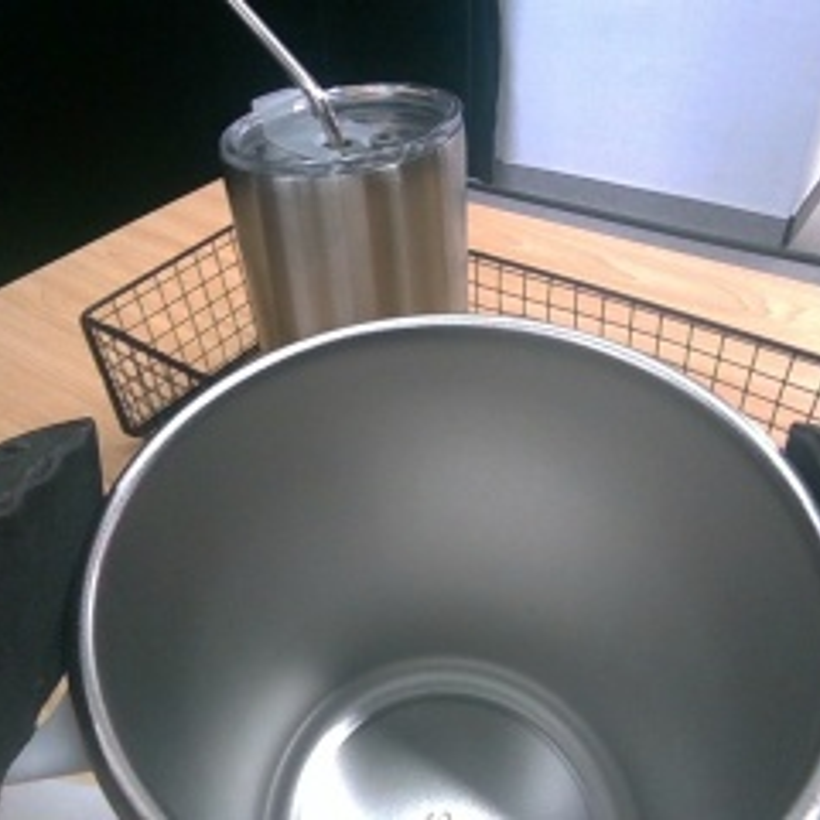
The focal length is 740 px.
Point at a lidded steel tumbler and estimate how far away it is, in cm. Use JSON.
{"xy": [353, 213], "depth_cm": 23.9}
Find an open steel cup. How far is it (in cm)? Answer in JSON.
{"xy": [452, 514], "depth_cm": 11.2}
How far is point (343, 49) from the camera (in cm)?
150.1
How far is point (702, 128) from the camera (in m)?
1.659
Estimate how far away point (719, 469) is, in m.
0.090
